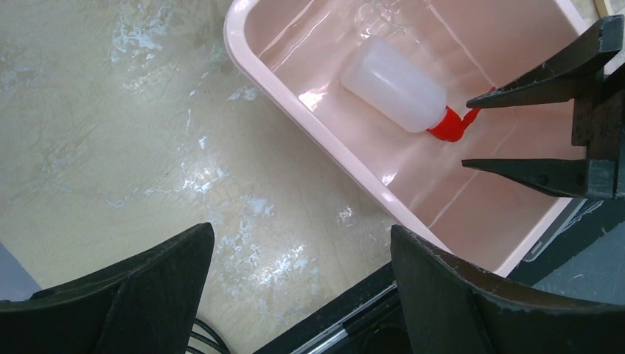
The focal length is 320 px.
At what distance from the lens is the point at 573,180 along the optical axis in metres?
0.193

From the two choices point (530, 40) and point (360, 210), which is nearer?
point (530, 40)

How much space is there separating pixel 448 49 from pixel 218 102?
0.861 ft

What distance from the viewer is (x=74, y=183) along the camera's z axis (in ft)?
1.041

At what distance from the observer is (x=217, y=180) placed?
345 mm

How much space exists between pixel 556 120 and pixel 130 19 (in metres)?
0.433

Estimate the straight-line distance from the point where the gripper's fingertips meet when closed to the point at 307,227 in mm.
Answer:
226

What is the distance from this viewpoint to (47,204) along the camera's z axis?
12.39 inches

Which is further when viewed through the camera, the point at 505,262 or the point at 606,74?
the point at 505,262

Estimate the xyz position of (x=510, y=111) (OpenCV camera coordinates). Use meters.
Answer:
(0.222, -0.076, 0.361)

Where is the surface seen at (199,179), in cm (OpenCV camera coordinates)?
(-12.6, 0.1, 34.1)

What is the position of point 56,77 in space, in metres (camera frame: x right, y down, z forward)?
(-0.251, -0.098, 0.304)

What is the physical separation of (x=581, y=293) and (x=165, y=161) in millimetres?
590

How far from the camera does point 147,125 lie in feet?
1.065

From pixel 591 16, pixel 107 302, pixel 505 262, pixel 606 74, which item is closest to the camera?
pixel 107 302

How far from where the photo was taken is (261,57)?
0.335 m

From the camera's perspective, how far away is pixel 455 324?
0.079m

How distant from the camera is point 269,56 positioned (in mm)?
338

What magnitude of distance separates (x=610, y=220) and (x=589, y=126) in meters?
0.349

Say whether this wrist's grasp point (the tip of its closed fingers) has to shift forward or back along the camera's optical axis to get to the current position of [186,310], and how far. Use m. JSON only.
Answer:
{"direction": "back", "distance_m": 0.032}

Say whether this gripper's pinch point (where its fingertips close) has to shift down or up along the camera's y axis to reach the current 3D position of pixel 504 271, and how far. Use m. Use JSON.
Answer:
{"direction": "down", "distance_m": 0.053}

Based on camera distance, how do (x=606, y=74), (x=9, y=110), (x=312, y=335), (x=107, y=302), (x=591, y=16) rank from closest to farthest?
1. (x=107, y=302)
2. (x=606, y=74)
3. (x=9, y=110)
4. (x=312, y=335)
5. (x=591, y=16)

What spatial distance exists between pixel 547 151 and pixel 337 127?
211mm

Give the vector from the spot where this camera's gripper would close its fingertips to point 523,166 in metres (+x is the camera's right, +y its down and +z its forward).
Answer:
(0.160, -0.033, 0.084)

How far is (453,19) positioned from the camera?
32.9cm

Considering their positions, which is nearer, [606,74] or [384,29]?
[606,74]

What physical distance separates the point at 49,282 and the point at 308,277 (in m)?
0.271
